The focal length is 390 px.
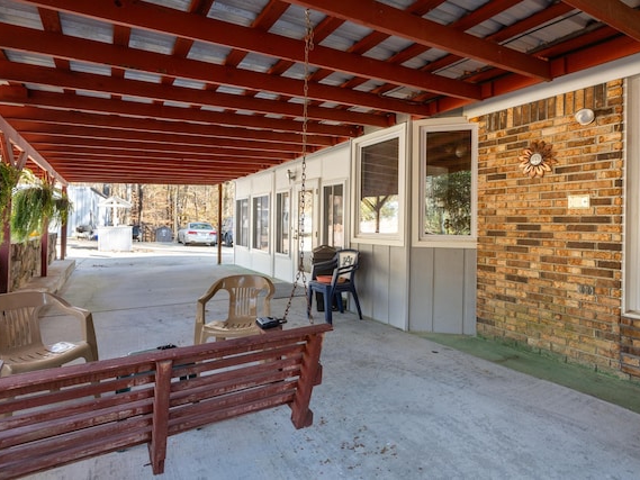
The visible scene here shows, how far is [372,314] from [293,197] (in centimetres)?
365

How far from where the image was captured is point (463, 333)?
4.50 meters

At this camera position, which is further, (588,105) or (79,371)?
(588,105)

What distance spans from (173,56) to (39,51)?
36.8 inches

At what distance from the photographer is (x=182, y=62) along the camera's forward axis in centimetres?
335

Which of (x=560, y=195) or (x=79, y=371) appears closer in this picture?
(x=79, y=371)

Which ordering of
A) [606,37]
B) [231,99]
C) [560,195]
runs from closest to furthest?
[606,37], [560,195], [231,99]

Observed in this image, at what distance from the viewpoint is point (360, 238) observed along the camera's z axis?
5.66 metres

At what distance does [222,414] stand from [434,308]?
3.32 metres

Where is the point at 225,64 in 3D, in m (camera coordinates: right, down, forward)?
(-0.85, -1.59, 3.52)

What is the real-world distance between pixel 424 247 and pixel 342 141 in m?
2.53

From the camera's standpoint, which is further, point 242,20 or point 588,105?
point 588,105

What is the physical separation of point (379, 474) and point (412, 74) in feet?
10.5

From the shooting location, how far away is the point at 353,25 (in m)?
2.89

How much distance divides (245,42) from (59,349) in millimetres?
2552

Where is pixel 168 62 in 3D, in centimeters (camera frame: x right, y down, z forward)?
(-128, -150, 329)

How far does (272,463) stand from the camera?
2.13m

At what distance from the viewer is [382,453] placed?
2.21 metres

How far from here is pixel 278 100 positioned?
461 centimetres

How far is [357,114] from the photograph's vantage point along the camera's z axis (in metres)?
4.98

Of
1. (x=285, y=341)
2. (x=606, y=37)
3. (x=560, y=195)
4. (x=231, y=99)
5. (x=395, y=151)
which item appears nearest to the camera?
(x=285, y=341)

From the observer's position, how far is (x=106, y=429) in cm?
162

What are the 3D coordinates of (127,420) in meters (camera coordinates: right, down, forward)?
(-0.83, 0.78, 1.69)
